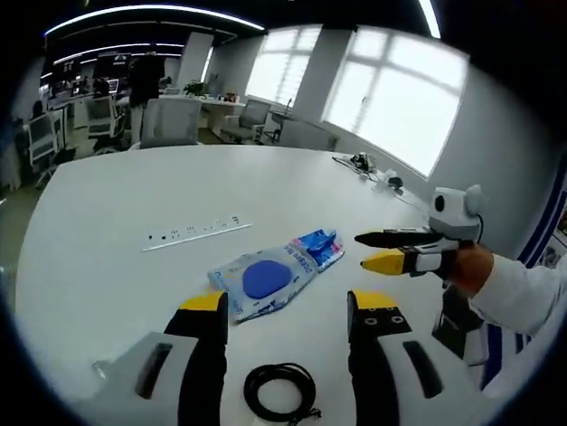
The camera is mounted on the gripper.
[request] How far off is the long white power strip seen at 197,235 from the blue-and-pink packet seen at 319,249?
[reply] ~0.30 metres
[request] please estimate depth for the long white power strip seen at 197,235
[reply] Its depth is about 0.41 metres.
[request] please estimate depth for the surface at 137,120
[reply] The surface at 137,120 sits about 1.67 metres away.
[request] between the surface at 415,169 and the surface at 290,240 which is further from camera
[reply] The surface at 415,169.
